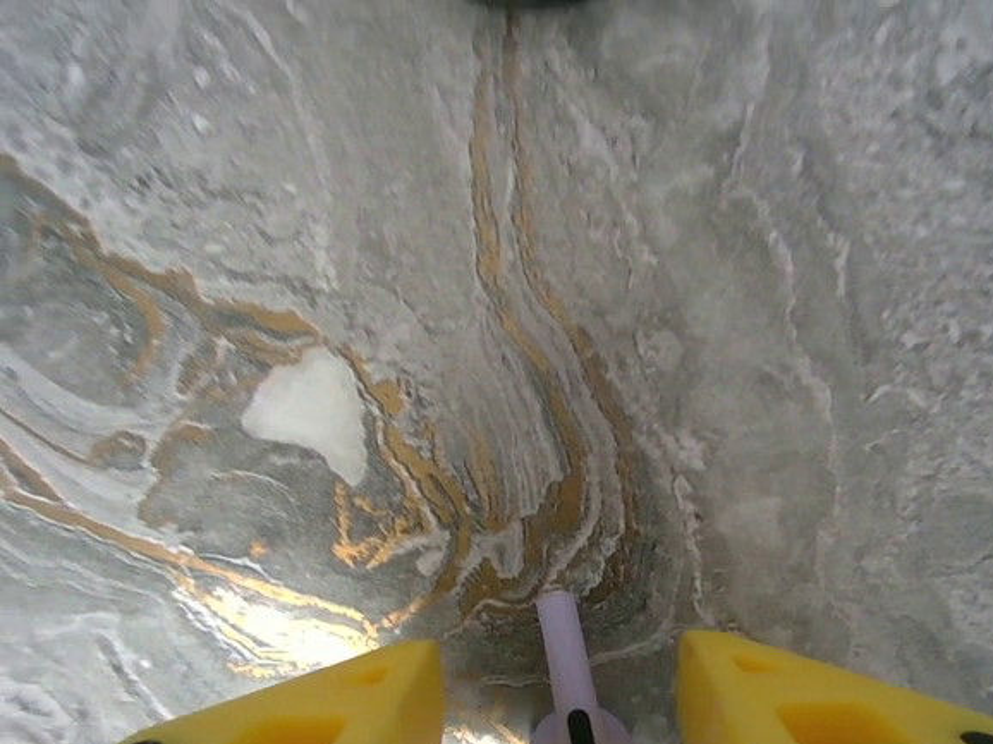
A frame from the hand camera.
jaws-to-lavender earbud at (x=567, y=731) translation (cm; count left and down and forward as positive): (-0.1, 0.4, -0.7)
